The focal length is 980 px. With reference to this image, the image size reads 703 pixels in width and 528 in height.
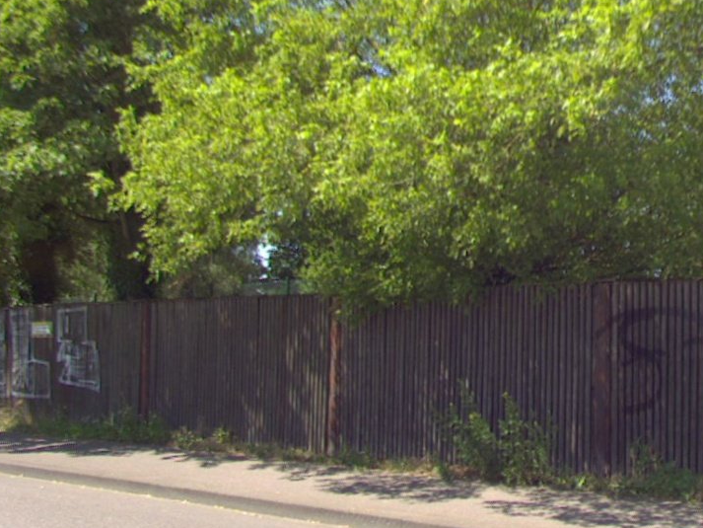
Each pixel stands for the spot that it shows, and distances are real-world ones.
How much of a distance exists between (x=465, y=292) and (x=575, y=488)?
7.99 feet

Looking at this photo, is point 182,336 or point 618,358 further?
point 182,336

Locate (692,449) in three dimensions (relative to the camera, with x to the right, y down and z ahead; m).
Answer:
(3.29, 1.74, 9.05)

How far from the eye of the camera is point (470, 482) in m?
10.3

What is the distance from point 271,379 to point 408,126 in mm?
6106

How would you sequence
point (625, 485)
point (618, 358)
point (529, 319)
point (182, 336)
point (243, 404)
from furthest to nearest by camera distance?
point (182, 336) → point (243, 404) → point (529, 319) → point (618, 358) → point (625, 485)

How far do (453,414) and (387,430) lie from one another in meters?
1.05

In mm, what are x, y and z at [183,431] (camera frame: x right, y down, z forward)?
(-2362, 2365, 14659)

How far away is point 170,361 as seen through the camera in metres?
14.9

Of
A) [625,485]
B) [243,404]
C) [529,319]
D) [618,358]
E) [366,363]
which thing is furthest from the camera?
[243,404]

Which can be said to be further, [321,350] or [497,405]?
[321,350]

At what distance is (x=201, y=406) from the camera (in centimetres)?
1449

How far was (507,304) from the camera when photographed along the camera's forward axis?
1077cm

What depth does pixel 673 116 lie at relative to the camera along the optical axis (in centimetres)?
929

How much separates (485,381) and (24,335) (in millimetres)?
9914

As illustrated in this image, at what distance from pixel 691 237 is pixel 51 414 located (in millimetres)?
11734

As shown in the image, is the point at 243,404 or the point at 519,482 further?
the point at 243,404

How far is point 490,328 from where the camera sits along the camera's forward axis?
1092 centimetres

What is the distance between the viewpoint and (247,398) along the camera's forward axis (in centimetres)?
1381

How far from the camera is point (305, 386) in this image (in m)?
13.0

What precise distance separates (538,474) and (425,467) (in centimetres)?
166

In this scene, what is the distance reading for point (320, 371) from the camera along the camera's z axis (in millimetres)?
12818

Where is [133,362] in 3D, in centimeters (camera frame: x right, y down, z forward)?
(-323, 148, 1564)
